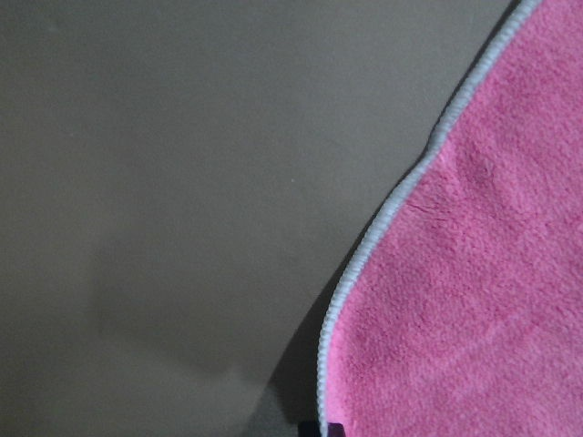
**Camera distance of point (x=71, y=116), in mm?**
~174 mm

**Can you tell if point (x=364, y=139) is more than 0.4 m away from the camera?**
nope

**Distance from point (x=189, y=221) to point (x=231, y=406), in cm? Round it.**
~8 cm

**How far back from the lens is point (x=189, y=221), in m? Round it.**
~0.17 m

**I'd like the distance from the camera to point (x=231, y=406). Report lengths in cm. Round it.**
~17 cm

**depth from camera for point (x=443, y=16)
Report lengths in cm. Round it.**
~18 cm

